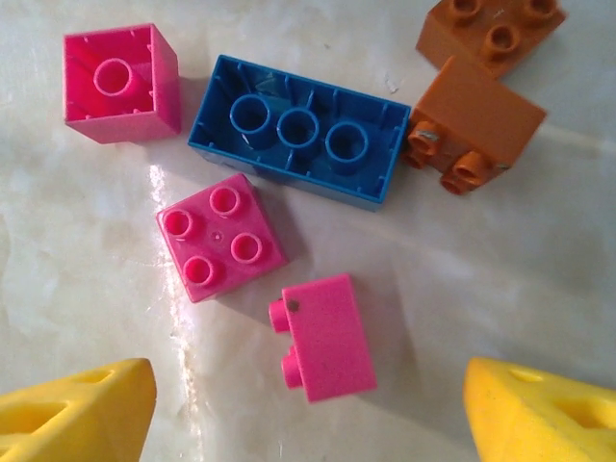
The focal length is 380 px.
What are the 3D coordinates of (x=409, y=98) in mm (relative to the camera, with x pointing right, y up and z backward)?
(37, 50, -139)

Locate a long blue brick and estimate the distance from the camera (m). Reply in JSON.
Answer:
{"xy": [299, 130], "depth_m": 0.125}

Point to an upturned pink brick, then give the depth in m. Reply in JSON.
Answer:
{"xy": [120, 82], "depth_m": 0.130}

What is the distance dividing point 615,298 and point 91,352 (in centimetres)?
18.4

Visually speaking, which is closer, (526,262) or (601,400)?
(601,400)

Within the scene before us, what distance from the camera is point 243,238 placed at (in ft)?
0.375

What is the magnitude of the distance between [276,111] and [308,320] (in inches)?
2.79

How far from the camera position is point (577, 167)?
132 mm

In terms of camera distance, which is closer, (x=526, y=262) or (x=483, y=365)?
(x=483, y=365)

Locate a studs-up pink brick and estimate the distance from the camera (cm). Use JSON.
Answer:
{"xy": [219, 236], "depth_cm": 11.9}

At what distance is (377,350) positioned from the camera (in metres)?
0.130

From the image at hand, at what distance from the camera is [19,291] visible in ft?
0.462

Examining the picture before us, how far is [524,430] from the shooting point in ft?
0.229

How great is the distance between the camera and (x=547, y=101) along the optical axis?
0.443 feet

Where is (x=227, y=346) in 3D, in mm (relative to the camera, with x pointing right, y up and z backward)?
(-28, -39, -134)

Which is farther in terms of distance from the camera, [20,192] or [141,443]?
[20,192]

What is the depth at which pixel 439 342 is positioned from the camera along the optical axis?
12.9 centimetres

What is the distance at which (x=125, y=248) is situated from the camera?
0.459 ft

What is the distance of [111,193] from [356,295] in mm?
99

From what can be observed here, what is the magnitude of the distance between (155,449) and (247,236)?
0.277ft
